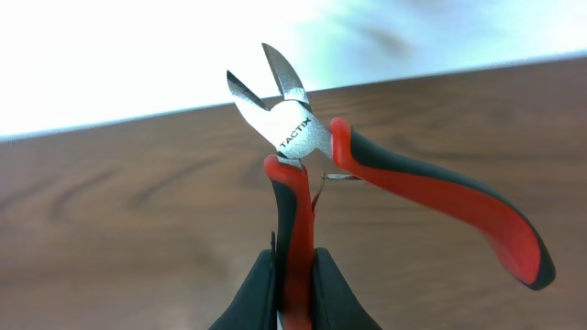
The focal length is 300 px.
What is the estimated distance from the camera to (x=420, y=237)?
0.977 ft

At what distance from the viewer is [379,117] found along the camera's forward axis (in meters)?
0.330

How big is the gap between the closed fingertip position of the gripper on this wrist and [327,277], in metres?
0.026

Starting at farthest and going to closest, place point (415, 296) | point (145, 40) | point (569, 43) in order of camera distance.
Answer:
point (145, 40) → point (569, 43) → point (415, 296)

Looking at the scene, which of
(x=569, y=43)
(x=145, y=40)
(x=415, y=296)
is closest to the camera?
(x=415, y=296)

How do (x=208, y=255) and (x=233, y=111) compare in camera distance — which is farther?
(x=233, y=111)

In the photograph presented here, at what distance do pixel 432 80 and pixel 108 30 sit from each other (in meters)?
0.410

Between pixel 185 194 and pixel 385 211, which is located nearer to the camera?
pixel 385 211

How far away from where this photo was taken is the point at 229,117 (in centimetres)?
35.4

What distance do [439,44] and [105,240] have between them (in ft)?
1.446

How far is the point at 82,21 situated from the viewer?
0.394 m

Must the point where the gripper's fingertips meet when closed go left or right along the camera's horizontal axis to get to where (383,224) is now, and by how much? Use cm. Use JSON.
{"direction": "right", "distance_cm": 9.6}

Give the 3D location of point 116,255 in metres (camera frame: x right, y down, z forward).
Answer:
(-0.197, 0.104, 0.335)

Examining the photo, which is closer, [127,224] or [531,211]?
[531,211]

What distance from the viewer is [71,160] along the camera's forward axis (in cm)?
36.9

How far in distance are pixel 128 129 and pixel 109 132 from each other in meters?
0.026

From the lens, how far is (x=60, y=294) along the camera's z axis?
33.4cm

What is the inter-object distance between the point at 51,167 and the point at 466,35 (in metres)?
0.519

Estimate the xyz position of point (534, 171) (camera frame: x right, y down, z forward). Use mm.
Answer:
(245, 8, 297)

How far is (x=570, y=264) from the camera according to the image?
276 millimetres

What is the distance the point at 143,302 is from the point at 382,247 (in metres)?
0.261

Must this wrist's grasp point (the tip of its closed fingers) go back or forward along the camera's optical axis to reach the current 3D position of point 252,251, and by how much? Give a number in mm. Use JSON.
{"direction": "forward", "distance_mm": 222}

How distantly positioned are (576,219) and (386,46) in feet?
0.840

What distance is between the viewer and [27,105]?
390 mm

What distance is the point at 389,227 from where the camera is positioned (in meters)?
0.304

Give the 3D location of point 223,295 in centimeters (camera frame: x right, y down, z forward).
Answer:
(-7.1, 13.8, 31.1)

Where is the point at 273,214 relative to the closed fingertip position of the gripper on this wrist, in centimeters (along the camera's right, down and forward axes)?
(-1.8, 2.0, 22.7)
